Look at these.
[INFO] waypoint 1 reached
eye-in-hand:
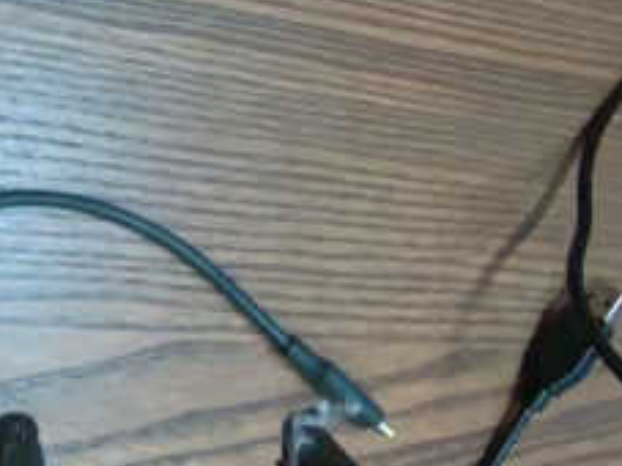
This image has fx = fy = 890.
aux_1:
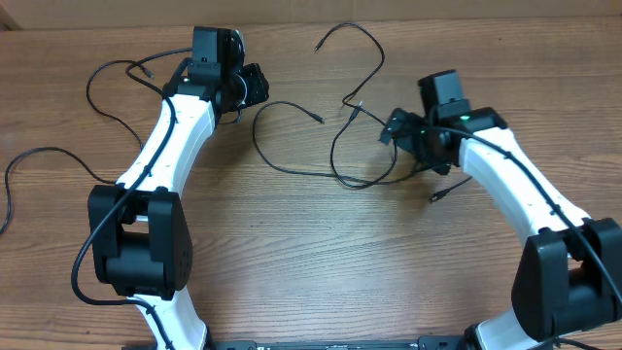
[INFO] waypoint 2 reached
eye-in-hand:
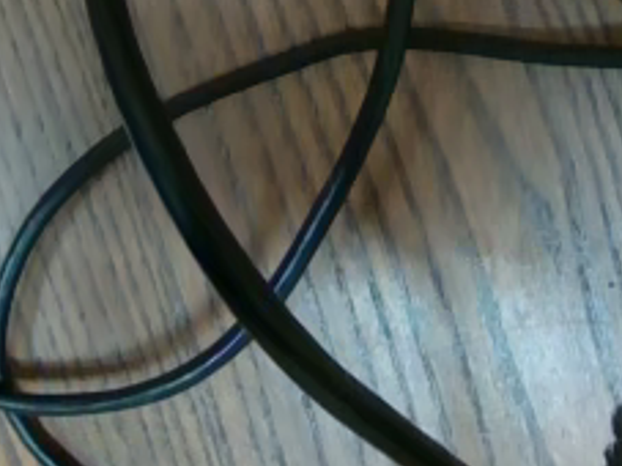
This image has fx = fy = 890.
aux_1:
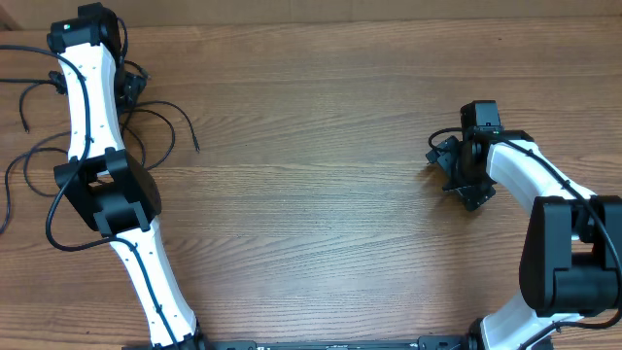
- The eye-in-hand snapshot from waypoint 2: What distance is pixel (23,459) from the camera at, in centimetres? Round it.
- 21 cm
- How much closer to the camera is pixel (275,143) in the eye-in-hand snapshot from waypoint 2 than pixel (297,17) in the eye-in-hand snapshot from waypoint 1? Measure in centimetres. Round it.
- 7 cm
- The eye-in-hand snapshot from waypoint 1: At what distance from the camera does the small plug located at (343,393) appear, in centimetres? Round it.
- 26 cm
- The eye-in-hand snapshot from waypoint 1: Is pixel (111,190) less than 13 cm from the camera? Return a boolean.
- false
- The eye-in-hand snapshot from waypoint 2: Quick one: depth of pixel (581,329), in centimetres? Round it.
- 20 cm
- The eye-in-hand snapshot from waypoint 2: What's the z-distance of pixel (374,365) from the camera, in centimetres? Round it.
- 20 cm
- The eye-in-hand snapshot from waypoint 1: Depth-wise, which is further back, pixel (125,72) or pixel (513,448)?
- pixel (513,448)
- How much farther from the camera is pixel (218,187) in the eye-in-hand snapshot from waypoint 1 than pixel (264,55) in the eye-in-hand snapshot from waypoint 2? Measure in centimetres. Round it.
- 6 cm
